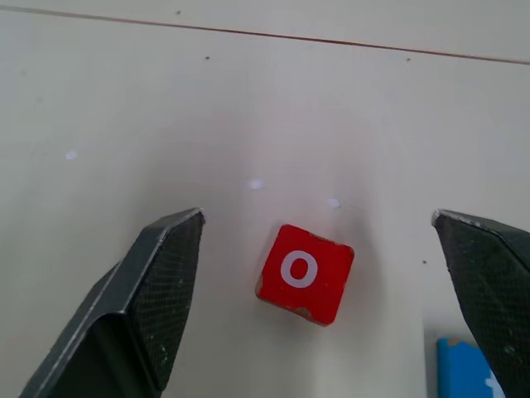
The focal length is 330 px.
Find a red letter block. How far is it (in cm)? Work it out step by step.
Pixel: (306, 269)
Endpoints: (267, 260), (343, 289)
Span in pixels = sqrt((343 - 267)**2 + (289 - 260)**2) = 81 px
True span ~ 2.9 cm
Distance from the camera = focal length * true span / span in pixels = 330 * 2.9 / 81 = 11.8 cm
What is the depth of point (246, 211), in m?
0.132
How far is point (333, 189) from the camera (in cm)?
13.8
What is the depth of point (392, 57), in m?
0.173
